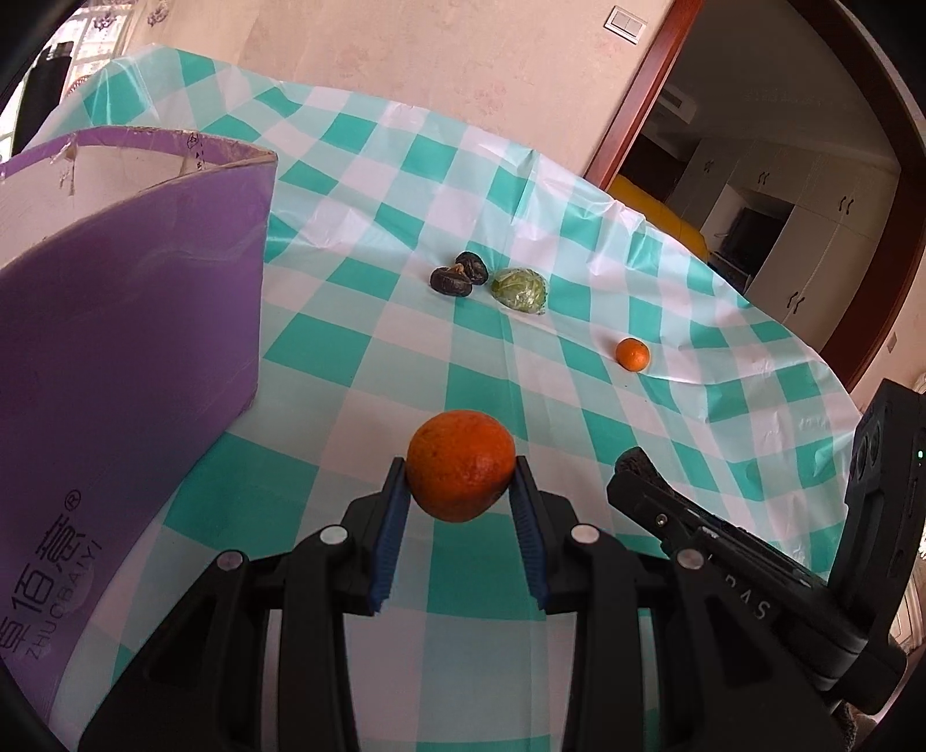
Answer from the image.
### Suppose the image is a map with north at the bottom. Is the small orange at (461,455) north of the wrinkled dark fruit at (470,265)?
yes

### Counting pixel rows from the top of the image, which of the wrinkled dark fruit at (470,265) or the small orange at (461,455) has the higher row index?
the small orange

